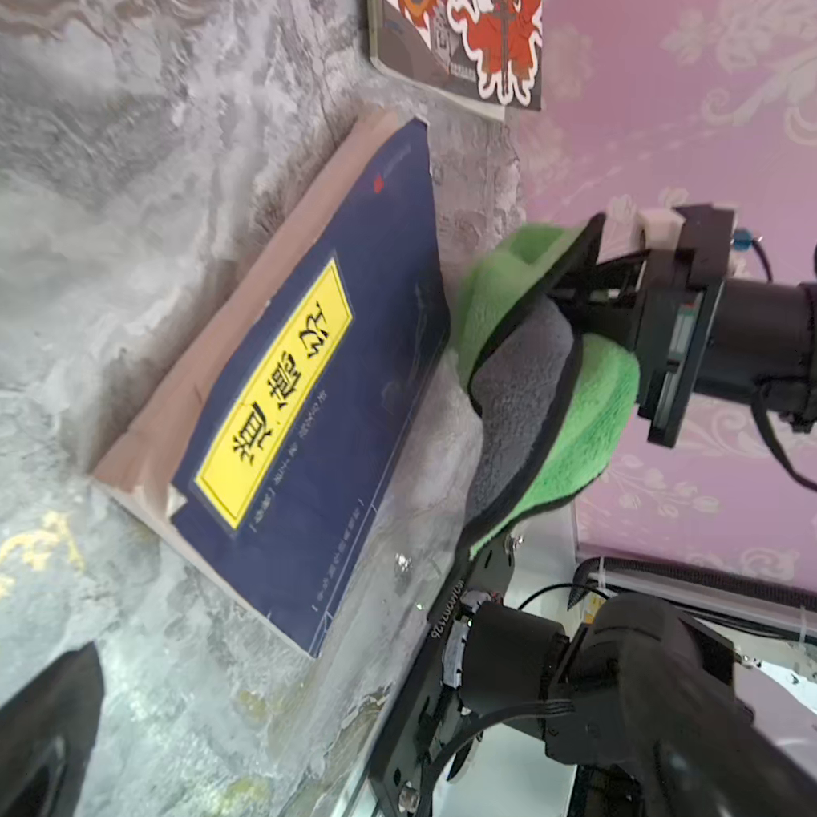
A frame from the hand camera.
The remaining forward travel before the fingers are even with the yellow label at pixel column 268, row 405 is 0.103 meters.
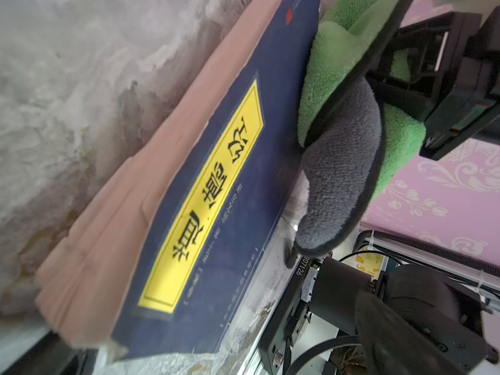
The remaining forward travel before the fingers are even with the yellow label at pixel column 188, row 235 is 0.018 meters.
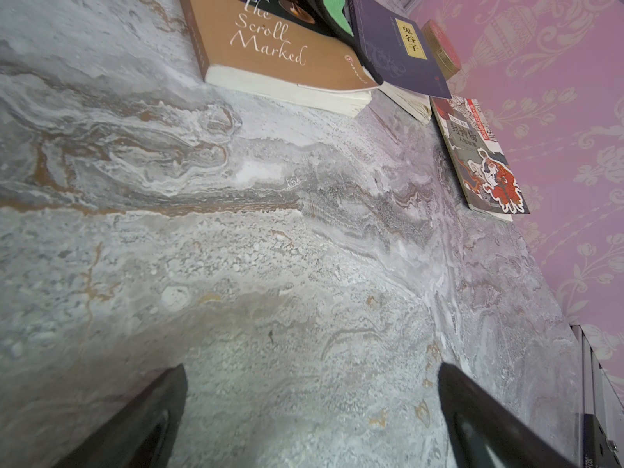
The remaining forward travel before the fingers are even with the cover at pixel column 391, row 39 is 0.371 meters.
